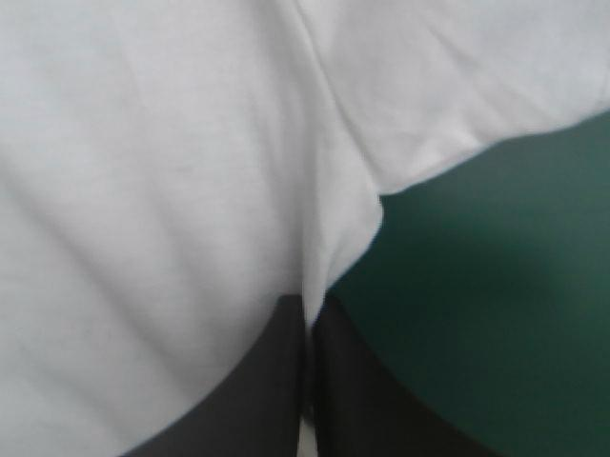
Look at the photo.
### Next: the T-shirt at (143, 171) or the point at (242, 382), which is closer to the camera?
the point at (242, 382)

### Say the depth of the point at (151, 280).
about 0.124 m

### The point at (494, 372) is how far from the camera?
about 0.124 m

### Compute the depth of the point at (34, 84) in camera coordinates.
about 0.114 m

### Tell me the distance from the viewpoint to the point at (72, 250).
about 0.124 m

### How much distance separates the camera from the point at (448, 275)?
about 0.118 m

